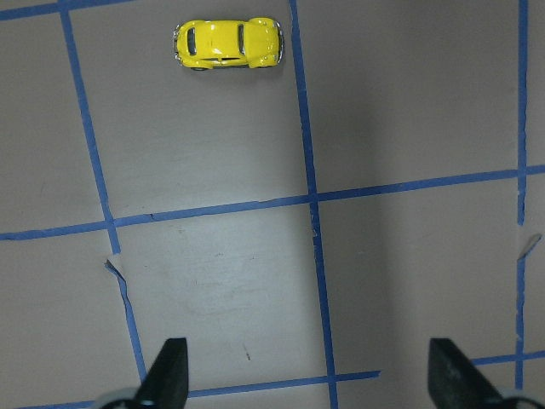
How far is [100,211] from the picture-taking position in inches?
18.16

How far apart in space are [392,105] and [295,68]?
0.376 ft

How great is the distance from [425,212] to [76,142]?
0.409 m

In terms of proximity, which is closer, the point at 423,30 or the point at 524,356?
the point at 423,30

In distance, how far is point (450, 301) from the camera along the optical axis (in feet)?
1.596

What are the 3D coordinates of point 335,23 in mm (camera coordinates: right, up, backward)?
(64, 192, -420)

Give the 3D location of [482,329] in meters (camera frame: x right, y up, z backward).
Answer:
(0.260, -0.158, -0.495)

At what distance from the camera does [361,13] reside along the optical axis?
41.7 centimetres

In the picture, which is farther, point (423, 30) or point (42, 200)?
point (42, 200)

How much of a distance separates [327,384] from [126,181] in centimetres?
35.7

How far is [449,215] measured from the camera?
1.520 feet

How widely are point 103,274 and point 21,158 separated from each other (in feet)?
0.531

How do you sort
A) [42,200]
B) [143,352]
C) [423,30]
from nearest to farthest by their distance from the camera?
[423,30]
[42,200]
[143,352]

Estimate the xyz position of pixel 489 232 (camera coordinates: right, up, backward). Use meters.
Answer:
(0.253, -0.034, -0.468)

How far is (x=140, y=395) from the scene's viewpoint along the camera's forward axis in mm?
111

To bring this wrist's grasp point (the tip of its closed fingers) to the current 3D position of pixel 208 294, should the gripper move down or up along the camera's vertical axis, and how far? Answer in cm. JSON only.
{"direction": "down", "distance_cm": 5.3}

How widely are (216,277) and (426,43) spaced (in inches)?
14.01

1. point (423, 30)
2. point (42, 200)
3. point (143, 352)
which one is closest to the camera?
point (423, 30)

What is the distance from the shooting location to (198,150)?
447 mm

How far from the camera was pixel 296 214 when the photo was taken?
18.21 inches

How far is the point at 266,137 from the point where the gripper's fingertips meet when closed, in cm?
31.4

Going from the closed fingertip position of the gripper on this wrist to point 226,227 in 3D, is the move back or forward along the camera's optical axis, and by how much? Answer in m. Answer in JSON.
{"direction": "forward", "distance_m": 0.305}

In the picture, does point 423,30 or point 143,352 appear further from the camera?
point 143,352

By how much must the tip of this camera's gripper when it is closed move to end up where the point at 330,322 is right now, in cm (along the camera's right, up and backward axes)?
(5.6, -9.0, -33.1)

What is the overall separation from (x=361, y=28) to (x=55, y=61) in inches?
13.06

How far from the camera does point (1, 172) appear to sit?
0.451 m

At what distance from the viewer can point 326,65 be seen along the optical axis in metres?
0.428
